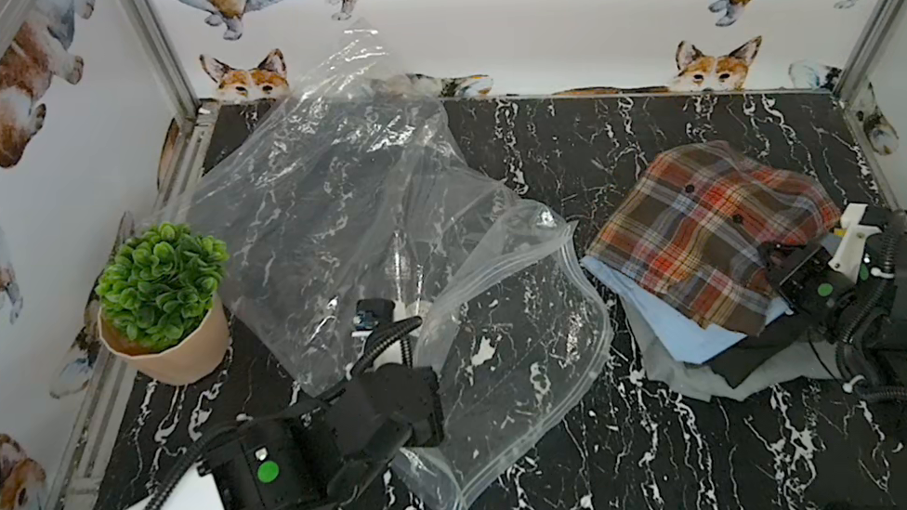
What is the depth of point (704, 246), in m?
0.868
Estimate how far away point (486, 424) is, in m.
0.872
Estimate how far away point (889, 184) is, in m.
1.180
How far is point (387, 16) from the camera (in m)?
1.141
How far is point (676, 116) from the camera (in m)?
1.224
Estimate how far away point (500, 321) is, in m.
0.969
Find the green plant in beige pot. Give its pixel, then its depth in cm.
(163, 314), 82.5 cm
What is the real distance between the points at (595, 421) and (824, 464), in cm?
28.0
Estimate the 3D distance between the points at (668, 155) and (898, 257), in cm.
38.9
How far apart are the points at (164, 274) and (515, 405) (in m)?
0.460
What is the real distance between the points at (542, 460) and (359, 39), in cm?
69.1
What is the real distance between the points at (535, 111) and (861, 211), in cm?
58.7
